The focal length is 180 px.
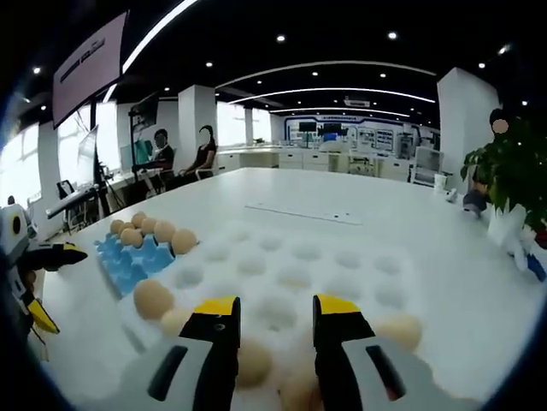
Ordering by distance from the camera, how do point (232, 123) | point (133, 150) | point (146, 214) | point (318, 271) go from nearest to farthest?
point (318, 271) < point (146, 214) < point (133, 150) < point (232, 123)

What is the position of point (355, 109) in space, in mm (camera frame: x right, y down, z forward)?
(2882, -3740, 5291)

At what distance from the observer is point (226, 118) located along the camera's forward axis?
5.338 metres

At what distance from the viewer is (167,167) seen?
87.32 inches

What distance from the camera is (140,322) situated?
0.356 ft

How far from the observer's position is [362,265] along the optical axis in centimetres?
19.1

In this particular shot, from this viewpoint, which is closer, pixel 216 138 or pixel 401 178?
pixel 401 178

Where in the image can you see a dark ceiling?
(342, 26)

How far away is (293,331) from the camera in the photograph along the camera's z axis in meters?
0.120

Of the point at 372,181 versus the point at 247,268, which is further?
the point at 372,181

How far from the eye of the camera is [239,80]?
385.6cm

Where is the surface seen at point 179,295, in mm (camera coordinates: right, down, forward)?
(-99, 85, 152)

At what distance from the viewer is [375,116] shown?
530.7 centimetres

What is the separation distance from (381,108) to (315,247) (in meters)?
6.954

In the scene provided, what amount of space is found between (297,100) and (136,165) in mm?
6249

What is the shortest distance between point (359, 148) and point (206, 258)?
129.60 inches

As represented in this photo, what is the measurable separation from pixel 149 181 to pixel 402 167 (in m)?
3.318

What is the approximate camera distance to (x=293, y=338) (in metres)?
0.114
